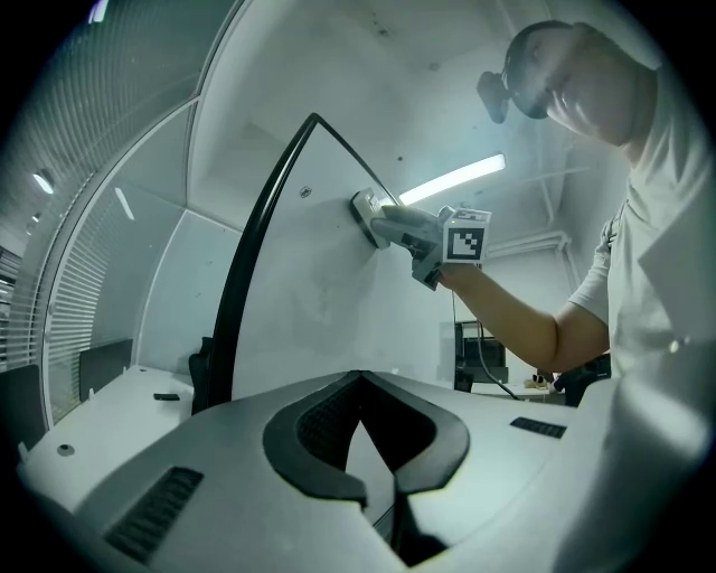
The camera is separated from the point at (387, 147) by 189.7 centimeters.
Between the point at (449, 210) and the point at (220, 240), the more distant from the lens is the point at (220, 240).
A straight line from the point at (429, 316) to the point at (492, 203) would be 218.3 centimeters long.
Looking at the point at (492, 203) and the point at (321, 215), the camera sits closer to the point at (321, 215).
